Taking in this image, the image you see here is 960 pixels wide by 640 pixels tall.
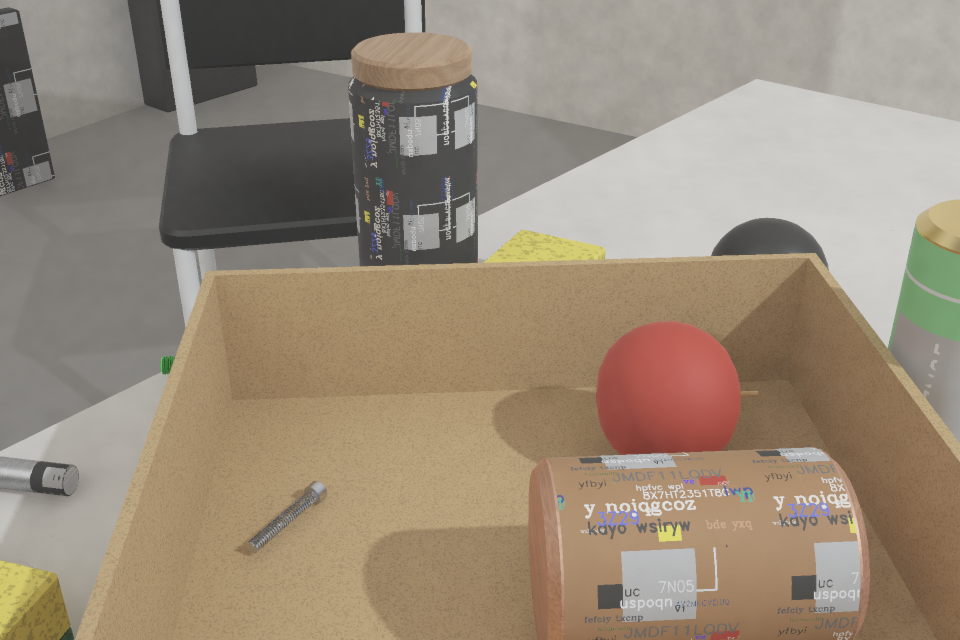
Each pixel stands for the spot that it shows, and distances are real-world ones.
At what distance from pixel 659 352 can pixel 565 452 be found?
0.077 metres

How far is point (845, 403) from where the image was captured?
48.4cm

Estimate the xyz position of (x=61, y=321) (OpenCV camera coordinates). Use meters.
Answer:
(-0.841, 0.003, 2.135)

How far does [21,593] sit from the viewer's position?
1.253 feet

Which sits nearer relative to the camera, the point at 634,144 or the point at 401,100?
the point at 401,100

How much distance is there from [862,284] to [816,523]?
1.105ft

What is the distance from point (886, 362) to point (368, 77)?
30.1cm

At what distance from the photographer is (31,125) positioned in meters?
2.687

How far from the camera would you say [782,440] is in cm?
51.4

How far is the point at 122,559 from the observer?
1.124 ft

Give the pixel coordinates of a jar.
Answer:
(414, 150)

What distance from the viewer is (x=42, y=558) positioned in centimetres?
44.8

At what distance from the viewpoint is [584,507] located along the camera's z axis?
361 millimetres

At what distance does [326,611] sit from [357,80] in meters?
0.298

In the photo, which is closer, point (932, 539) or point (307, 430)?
point (932, 539)

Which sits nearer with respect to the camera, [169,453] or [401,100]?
[169,453]

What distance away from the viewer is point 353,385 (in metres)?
0.545

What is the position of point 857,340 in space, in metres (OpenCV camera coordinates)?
(0.167, 0.009, 0.469)
